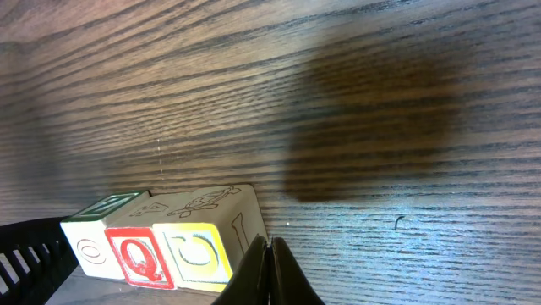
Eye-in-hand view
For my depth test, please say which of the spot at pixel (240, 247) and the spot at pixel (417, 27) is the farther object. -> The spot at pixel (240, 247)
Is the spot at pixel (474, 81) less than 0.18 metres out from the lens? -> Yes
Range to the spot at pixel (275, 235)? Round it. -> 0.12 metres
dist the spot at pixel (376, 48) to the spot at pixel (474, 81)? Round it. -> 0.03 metres
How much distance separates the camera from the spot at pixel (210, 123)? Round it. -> 0.11 metres
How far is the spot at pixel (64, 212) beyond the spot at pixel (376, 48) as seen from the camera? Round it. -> 0.10 metres
